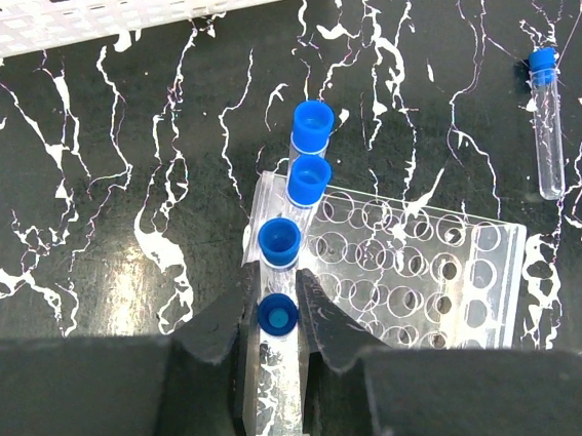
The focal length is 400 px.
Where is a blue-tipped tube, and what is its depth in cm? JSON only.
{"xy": [542, 61], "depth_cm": 23.1}
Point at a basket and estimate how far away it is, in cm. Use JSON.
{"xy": [8, 16], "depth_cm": 14.6}
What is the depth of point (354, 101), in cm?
22.2
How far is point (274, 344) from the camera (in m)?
0.208
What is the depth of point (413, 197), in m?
0.225
